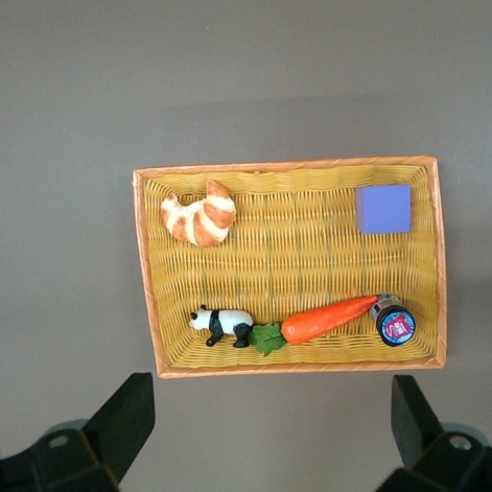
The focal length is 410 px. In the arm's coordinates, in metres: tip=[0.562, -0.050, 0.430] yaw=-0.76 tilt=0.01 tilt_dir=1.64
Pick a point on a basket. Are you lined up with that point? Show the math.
Basket: at (293, 256)
Going straight down, the gripper lands at: (294, 265)
Error right in the picture ≈ -0.003 m
Error up in the picture ≈ 0.014 m
Picture right, in the arm's axes = (cos(yaw), sin(yaw)) = (cos(-0.76), sin(-0.76)) = (0.725, -0.689)
Picture up, in the arm's axes = (-sin(yaw), cos(yaw)) = (0.689, 0.725)
Move = error right × picture right + error up × picture up = -0.003 × (0.725, -0.689) + 0.014 × (0.689, 0.725) = (0.007, 0.012) m
Goal = tip + move = (0.562, -0.050) + (0.007, 0.012) = (0.569, -0.038) m
Length of the move = √(0.007² + 0.012²) = 0.014 m
Lined up (within 0.02 m)? 0.014 < 0.02, so yes
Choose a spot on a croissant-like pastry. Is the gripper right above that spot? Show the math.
Croissant-like pastry: at (203, 223)
Going straight down, the gripper lands at: (294, 265)
Error right in the picture ≈ -0.120 m
Error up in the picture ≈ 0.065 m
Picture right, in the arm's axes = (cos(yaw), sin(yaw)) = (cos(-0.76), sin(-0.76)) = (0.725, -0.689)
Picture up, in the arm's axes = (-sin(yaw), cos(yaw)) = (0.689, 0.725)
Move = error right × picture right + error up × picture up = -0.120 × (0.725, -0.689) + 0.065 × (0.689, 0.725) = (-0.042, 0.130) m
Goal = tip + move = (0.562, -0.050) + (-0.042, 0.130) = (0.520, 0.080) m
Length of the move = √((-0.042)² + 0.130²) = 0.137 m
Lined up (within 0.02 m)? 0.137 ≥ 0.02, so no
